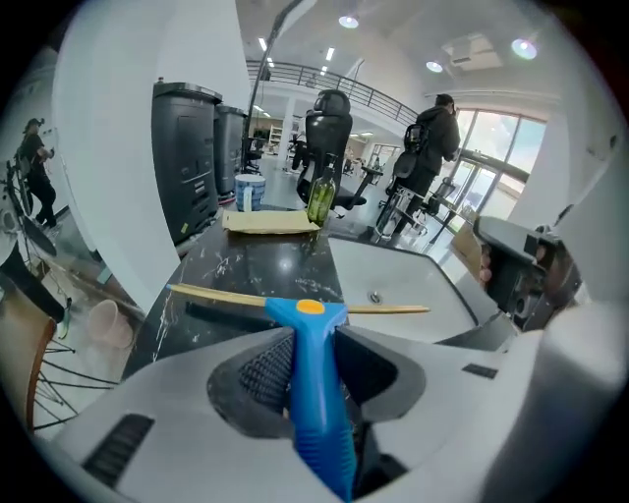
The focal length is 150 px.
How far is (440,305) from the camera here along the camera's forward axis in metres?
0.318

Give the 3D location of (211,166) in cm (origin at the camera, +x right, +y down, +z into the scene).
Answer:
(-75.2, -64.5, 88.1)

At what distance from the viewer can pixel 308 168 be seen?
1.085m

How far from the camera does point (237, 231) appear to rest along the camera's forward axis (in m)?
0.290

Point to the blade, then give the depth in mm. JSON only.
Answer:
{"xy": [216, 294], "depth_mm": 151}

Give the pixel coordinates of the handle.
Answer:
(315, 392)

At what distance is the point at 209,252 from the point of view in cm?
24.1

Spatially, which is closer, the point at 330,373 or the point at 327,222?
the point at 330,373

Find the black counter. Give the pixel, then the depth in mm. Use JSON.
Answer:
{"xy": [257, 259], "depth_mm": 260}

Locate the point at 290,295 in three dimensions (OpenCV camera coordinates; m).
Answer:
(-0.035, 0.065, 0.222)

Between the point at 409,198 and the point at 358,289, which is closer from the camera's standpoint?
the point at 358,289

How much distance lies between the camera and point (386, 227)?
18.37 inches

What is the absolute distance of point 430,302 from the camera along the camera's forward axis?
0.319 metres

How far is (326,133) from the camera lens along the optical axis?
0.829m

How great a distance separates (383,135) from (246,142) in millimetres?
4801

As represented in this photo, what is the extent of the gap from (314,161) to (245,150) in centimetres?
205.1

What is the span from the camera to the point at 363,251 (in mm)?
414

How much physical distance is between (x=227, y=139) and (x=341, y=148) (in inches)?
46.29

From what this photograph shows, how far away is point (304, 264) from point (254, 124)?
6695 millimetres

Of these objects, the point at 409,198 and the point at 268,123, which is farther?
the point at 268,123
